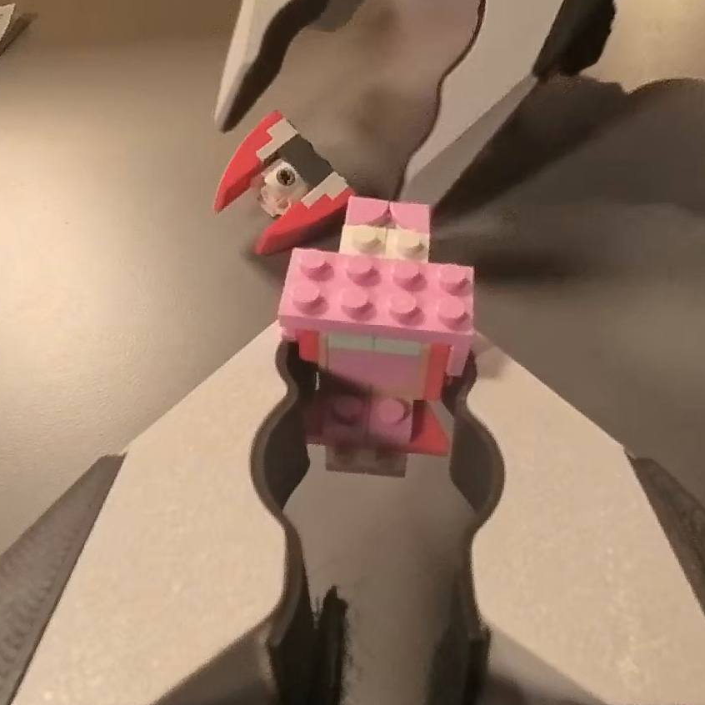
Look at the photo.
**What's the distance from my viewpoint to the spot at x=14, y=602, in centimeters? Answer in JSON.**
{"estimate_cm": 7.4}

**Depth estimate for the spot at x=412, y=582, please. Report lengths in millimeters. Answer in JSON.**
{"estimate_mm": 160}

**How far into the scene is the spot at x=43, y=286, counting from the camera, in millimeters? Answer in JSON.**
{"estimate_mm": 216}

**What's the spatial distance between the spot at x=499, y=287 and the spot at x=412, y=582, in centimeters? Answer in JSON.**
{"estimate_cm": 9.8}

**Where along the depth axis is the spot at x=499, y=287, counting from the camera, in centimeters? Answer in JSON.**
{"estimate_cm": 21.3}

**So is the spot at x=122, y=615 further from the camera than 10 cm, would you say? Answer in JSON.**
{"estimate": false}

